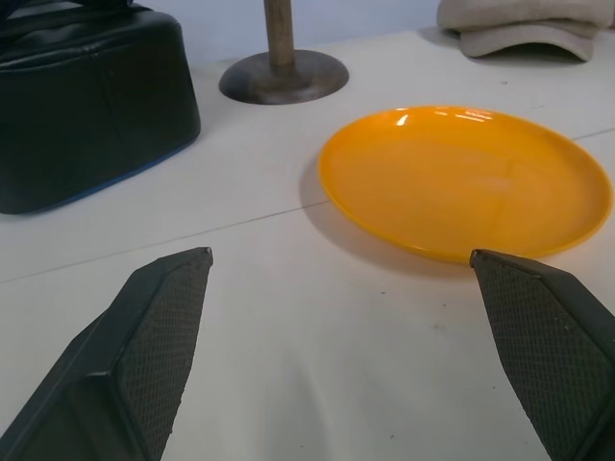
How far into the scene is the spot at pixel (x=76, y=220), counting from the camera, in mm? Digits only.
297
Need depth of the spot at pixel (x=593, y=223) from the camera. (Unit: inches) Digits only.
9.0
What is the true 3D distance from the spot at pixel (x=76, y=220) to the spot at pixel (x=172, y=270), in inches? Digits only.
10.5
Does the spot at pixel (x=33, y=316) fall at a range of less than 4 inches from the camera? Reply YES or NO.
NO
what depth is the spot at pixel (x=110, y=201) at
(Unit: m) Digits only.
0.316
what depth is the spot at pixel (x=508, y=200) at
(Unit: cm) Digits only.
27.5
